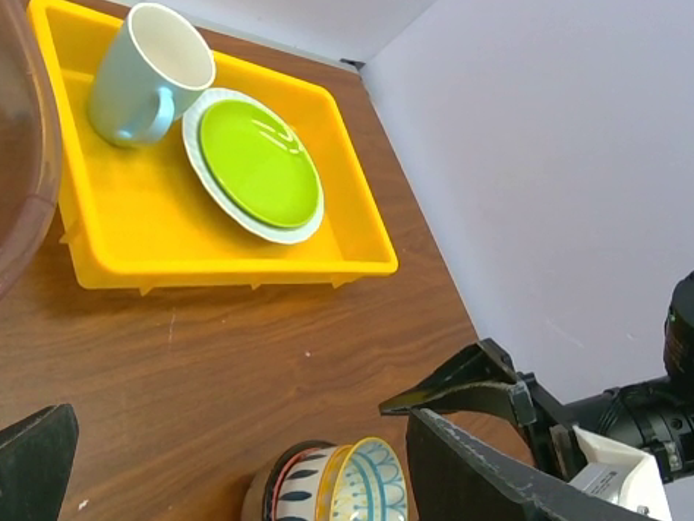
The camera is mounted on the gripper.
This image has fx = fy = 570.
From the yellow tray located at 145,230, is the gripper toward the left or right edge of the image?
Right.

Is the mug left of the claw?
Yep.

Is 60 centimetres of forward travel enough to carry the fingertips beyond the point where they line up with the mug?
Yep.

